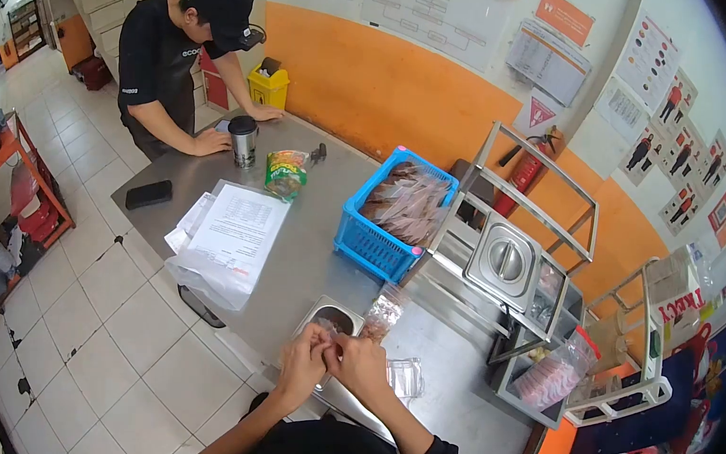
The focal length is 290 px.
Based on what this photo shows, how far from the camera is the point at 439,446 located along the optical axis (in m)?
0.340

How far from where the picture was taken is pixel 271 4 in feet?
5.393

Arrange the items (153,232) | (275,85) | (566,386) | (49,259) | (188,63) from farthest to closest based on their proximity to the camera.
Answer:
1. (275,85)
2. (49,259)
3. (188,63)
4. (153,232)
5. (566,386)

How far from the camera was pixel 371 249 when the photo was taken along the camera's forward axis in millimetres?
792

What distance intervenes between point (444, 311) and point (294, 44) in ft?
6.607

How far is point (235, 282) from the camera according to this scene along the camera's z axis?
0.622 m

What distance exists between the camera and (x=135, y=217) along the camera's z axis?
67.1 centimetres

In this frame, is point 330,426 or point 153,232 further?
point 330,426

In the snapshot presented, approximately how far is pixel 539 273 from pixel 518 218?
98.0 cm

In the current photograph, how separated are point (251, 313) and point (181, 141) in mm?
569

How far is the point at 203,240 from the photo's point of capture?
0.684 metres

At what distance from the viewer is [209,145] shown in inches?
32.60

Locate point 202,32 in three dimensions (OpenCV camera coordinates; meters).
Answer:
(-0.429, -0.559, 0.595)

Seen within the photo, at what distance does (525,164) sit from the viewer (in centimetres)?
147.2

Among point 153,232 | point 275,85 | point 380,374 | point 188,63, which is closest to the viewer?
point 380,374

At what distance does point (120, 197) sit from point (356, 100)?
5.229ft

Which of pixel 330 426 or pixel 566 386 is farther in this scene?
pixel 330 426

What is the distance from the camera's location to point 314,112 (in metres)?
2.175

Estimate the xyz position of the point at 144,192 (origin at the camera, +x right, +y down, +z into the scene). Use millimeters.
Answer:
(-677, -111, 718)

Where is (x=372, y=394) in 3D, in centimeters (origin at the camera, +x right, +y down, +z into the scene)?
(2.2, 23.5, 36.4)

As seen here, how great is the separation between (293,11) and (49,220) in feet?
7.172

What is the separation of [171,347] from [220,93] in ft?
6.267
